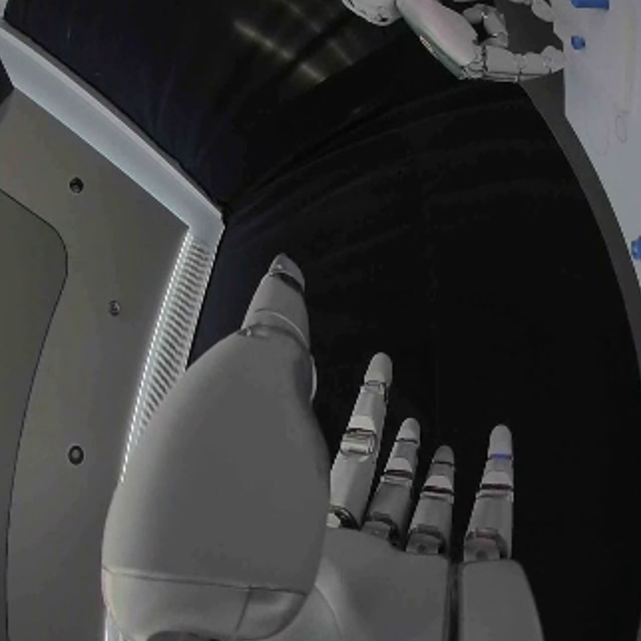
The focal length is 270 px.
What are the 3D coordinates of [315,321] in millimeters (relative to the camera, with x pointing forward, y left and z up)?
(917, 18, -2)

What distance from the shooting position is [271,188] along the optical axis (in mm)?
1484

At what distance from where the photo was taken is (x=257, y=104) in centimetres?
116.0

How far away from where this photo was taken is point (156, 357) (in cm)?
124.6

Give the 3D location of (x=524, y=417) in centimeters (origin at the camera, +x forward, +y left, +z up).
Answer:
(47.2, -45.0, -15.1)

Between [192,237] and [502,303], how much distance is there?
1.596 m

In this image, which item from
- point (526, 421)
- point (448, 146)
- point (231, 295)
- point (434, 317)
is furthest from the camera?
point (231, 295)

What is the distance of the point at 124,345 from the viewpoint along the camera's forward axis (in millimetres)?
1136

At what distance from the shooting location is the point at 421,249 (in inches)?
30.79

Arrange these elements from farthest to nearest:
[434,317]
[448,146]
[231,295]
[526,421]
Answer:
[231,295] > [448,146] > [434,317] > [526,421]

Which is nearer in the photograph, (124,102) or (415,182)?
(415,182)

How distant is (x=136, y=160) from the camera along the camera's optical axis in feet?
4.102

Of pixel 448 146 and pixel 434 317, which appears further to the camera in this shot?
pixel 448 146

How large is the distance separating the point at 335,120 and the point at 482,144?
693 mm

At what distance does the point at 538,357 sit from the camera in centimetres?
49.6

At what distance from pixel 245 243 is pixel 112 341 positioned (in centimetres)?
81.7

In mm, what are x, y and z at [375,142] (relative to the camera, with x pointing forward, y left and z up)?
(1090, -241, 630)

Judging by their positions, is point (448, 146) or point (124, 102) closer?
point (448, 146)

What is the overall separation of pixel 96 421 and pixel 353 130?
1.679 meters

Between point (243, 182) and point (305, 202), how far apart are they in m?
0.575

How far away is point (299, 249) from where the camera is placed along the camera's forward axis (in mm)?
1127

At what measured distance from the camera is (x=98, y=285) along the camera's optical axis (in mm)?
1054

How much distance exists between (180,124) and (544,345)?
172.9 cm
